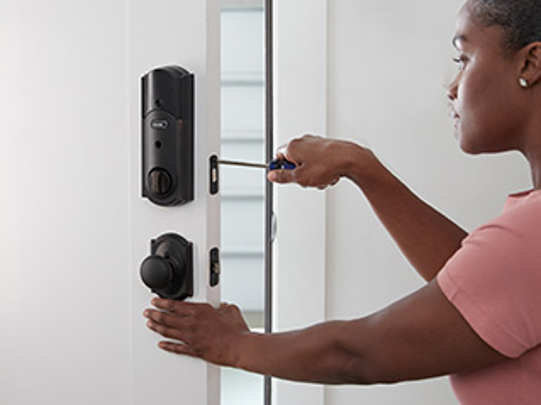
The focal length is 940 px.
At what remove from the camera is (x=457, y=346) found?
3.60ft

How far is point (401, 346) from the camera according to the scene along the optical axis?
1.11 m

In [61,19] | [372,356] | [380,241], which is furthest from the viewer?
[380,241]

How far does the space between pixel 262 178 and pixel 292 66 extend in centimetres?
222

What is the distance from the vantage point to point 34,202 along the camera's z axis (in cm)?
140

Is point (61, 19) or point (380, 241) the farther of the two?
point (380, 241)

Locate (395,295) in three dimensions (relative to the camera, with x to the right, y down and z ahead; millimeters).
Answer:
(241, 180, 1851)

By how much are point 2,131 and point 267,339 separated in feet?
1.79

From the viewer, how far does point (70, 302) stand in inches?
54.6

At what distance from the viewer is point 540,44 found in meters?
1.17

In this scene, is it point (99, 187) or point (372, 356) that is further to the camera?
point (99, 187)

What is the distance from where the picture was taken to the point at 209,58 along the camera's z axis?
1213 millimetres

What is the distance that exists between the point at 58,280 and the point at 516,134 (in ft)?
2.24

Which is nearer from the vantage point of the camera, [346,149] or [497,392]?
[497,392]

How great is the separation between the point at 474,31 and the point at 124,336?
64cm

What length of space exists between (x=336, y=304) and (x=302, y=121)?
0.37 metres

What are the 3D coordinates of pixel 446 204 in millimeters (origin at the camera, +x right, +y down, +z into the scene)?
(332, 3, 1813)

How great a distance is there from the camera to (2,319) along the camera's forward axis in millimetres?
1456

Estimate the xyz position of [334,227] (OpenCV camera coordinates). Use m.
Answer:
(0.12, 0.05, 1.86)

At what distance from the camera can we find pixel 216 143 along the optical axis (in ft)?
4.03

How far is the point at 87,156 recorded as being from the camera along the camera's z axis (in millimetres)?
1349

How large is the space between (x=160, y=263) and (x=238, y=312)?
136mm

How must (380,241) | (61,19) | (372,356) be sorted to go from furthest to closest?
(380,241) > (61,19) > (372,356)
